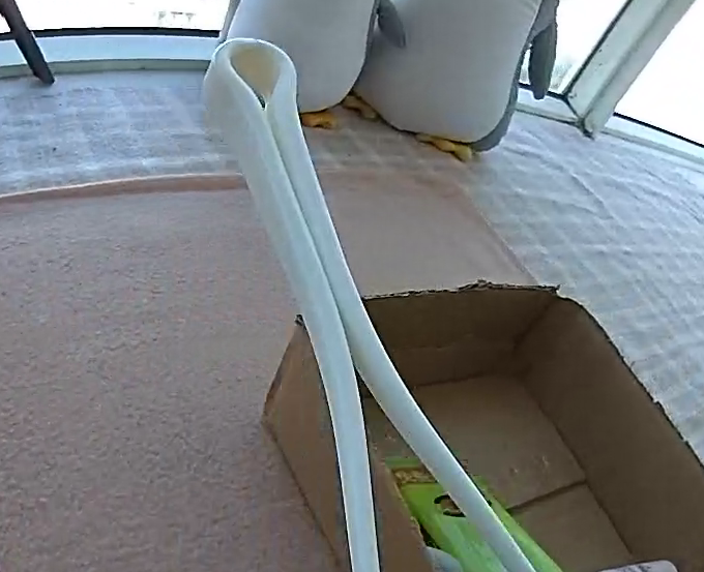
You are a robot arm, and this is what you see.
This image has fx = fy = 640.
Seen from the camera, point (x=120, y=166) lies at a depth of 39 centimeters.
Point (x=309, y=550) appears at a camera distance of 24 centimeters.
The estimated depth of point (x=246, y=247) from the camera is 37 centimeters.
